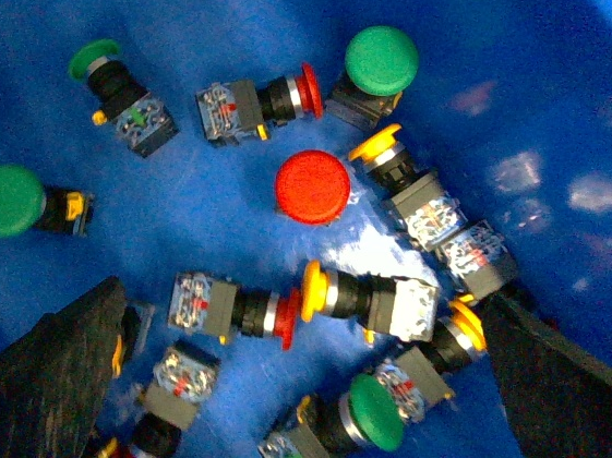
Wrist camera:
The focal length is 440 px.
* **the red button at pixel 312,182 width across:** 37 mm
